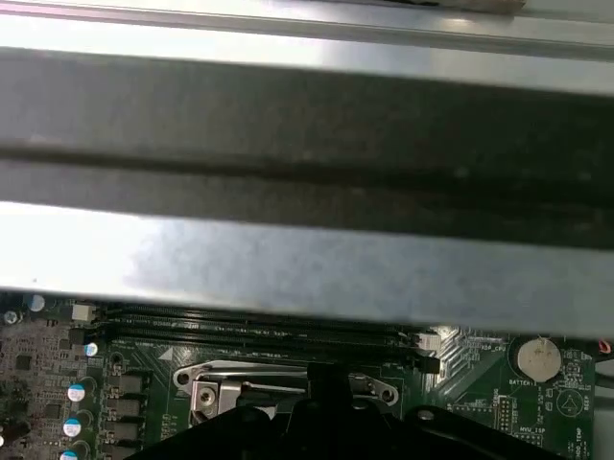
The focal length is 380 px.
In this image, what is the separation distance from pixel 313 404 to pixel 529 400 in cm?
11.9

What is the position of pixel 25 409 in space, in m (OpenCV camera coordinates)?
(-0.128, 0.080, 0.172)

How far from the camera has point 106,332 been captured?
170mm

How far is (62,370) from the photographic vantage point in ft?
0.569

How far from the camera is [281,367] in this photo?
0.172 meters

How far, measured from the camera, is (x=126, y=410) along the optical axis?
0.545ft

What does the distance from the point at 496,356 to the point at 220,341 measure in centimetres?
12.8

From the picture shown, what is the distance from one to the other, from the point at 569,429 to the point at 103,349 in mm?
217

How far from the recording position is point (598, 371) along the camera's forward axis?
0.189 meters

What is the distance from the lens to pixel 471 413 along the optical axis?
0.173 metres

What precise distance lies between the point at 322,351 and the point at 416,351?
41 mm

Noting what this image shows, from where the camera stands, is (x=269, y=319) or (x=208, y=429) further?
(x=269, y=319)

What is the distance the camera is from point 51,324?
17.4 cm

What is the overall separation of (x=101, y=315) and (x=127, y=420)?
4.8 cm

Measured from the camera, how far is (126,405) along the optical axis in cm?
16.6

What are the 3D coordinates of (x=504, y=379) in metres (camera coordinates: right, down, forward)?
(0.092, 0.067, 0.174)

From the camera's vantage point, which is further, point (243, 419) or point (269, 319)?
point (269, 319)

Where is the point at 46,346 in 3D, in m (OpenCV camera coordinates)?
(-0.119, 0.052, 0.174)

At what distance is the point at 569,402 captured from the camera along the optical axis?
174 mm

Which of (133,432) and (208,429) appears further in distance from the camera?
(133,432)

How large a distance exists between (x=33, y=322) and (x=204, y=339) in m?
0.081
